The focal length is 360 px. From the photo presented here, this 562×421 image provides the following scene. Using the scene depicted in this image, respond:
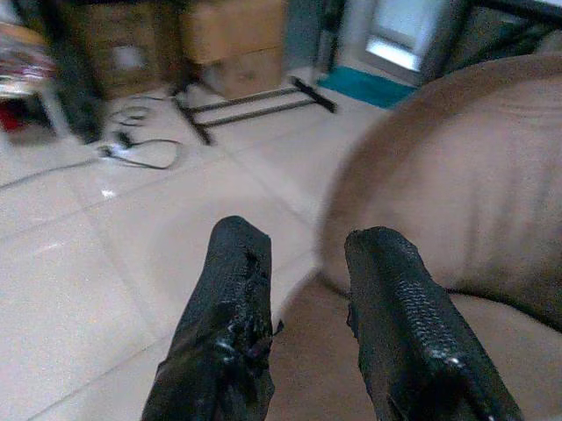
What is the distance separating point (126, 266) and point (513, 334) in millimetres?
908

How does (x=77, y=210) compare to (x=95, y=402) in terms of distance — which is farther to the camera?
(x=77, y=210)

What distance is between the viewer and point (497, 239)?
0.493 metres

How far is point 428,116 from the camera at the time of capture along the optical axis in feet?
1.482

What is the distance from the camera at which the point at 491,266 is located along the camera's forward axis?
0.516 m

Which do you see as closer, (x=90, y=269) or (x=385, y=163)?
(x=385, y=163)

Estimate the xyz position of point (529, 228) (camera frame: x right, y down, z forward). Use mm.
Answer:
(333, 29, 482)

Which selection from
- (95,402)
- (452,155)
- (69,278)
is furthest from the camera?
(69,278)

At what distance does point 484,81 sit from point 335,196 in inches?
9.68

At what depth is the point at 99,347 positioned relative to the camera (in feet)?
2.752

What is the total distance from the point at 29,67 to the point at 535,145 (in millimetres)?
1390

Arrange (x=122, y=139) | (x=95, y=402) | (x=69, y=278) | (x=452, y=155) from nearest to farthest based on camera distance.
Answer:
(x=452, y=155)
(x=95, y=402)
(x=69, y=278)
(x=122, y=139)

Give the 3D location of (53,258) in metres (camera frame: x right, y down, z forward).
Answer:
(-0.647, 0.145, 0.998)

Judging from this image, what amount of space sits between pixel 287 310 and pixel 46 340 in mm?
657

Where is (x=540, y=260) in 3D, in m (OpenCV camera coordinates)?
(0.359, 0.075, 0.496)

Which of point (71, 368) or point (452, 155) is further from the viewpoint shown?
point (71, 368)

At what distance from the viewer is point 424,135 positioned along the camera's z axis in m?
0.440

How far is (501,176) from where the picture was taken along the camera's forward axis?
1.495 feet

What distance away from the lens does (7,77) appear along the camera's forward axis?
1127 millimetres

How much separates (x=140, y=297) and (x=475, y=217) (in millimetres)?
809

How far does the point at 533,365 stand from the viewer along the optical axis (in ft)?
1.551

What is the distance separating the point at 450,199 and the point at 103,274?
898 mm

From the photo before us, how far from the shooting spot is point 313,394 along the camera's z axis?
0.432 meters
